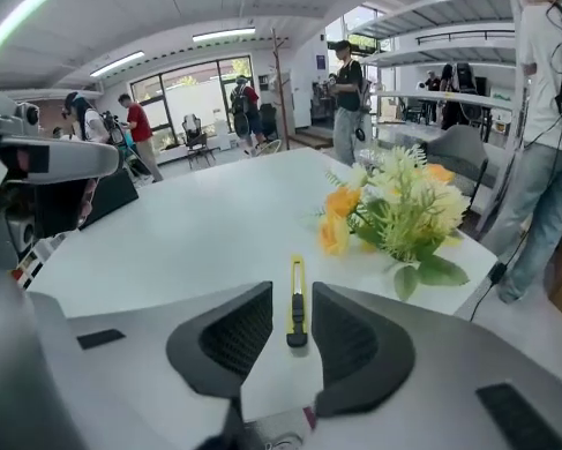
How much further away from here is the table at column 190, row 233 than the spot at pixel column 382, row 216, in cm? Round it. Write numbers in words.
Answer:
Thirteen centimetres
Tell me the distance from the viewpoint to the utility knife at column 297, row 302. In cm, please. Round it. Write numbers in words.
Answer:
Fifteen centimetres
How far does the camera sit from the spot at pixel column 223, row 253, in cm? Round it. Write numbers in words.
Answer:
Twenty-three centimetres
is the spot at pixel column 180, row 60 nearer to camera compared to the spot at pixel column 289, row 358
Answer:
No
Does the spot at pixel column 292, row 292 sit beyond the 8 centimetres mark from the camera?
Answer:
Yes
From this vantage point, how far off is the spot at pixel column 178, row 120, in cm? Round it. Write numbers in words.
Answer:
Four hundred twenty centimetres
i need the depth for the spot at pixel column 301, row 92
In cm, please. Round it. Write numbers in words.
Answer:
Four hundred twenty-one centimetres
